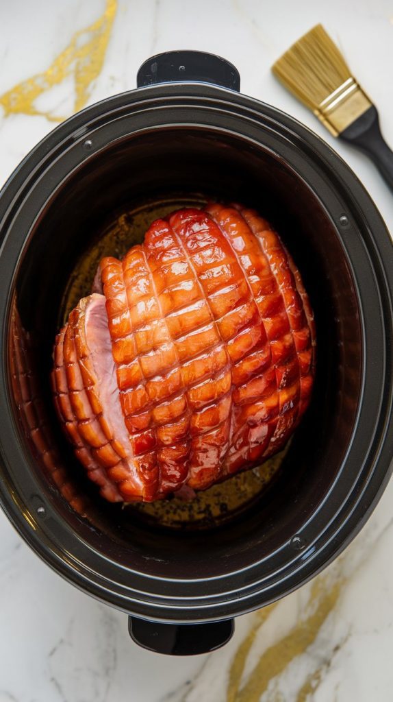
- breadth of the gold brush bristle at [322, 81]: 4 centimeters
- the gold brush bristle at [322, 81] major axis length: 7 centimeters
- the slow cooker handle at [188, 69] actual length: 6 centimeters
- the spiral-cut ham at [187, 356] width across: 15 centimeters
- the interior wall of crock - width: 22 centimeters
